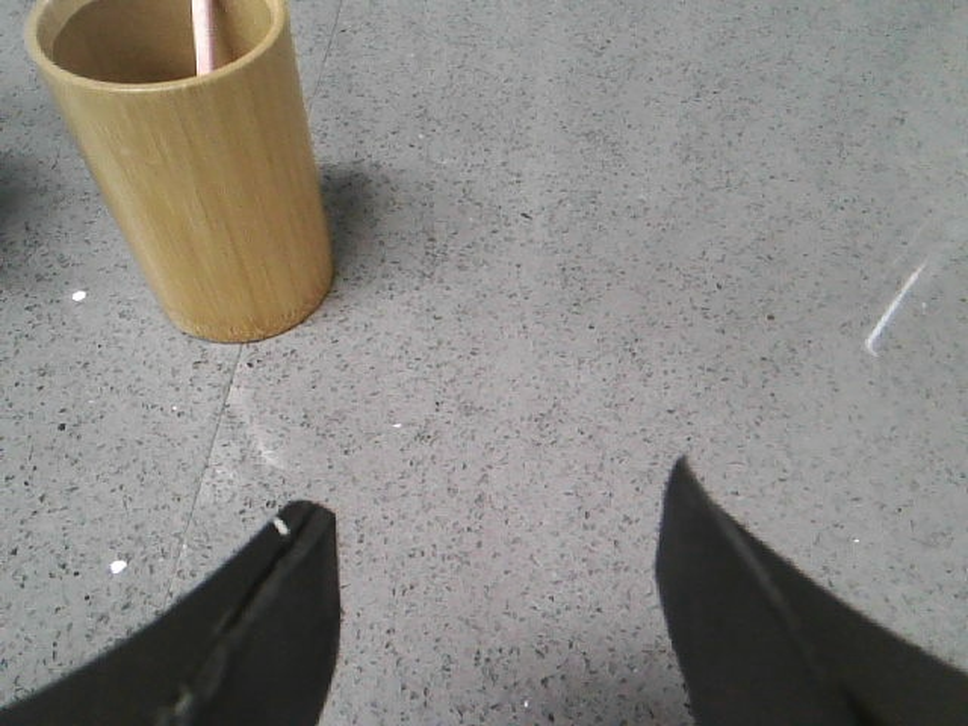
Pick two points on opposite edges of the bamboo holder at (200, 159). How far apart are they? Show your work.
Real size ≈ 7.5 cm
Opposite edges: (96, 179), (309, 140)
Size in pixels = √((309 − 96)² + (179 − 140)²) = 217 px
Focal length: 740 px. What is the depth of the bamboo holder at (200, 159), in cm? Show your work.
Distance = focal length × real size / size in pixels = 740 × 7.5 / 217 = 25.6 cm
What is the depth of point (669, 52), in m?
0.47
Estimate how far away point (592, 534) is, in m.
0.28
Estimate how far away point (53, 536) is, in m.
0.28
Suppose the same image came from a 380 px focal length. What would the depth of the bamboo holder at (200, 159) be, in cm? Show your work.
Distance = focal length × real size / size in pixels = 380 × 7.5 / 217 = 13.1 cm
